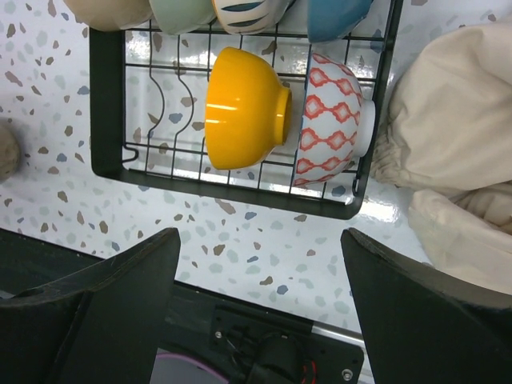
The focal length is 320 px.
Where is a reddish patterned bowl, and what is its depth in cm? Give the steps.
Position in the image: (338, 118)
Edges: (330, 178), (345, 66)
Size in the image = sqrt((345 - 330)^2 + (178 - 66)^2) = 113 px
Real size: about 8.8 cm
Distance = focal length * real size / size in the image = 320 * 8.8 / 113 = 24.9 cm
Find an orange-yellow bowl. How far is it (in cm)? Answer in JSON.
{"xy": [248, 99], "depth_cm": 24.6}
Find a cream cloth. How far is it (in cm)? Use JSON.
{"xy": [445, 143], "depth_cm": 25.8}
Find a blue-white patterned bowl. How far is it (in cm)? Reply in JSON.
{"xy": [241, 16], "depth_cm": 25.1}
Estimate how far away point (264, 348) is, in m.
0.378
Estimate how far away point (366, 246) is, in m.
0.119
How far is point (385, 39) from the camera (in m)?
0.263
